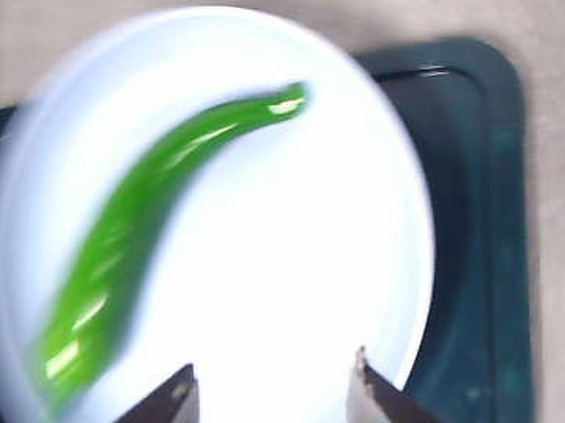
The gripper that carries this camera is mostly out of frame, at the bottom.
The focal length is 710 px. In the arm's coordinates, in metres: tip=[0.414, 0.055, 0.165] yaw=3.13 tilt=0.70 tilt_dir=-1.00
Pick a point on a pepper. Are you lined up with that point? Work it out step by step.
Pepper: at (145, 224)
Spot straight below the gripper: (445, 402)
Offset right in the picture ≈ -0.113 m
Offset up in the picture ≈ 0.069 m
Picture right, in the arm's axes = (cos(yaw), sin(yaw)) = (cos(3.13), sin(3.13)) = (-1.000, 0.012)
Picture up, in the arm's axes = (-sin(yaw), cos(yaw)) = (-0.012, -1.000)
Move = offset right × picture right + offset up × picture up = -0.113 × (-1.000, 0.012) + 0.069 × (-0.012, -1.000) = (0.112, -0.070) m
Target = tip + move = (0.414, 0.055) + (0.112, -0.070) = (0.526, -0.015) m
Distance to move = √(0.112² + (-0.070)²) = 0.132 m
Lined up (within 0.02 m)? 0.132 ≥ 0.02, so no
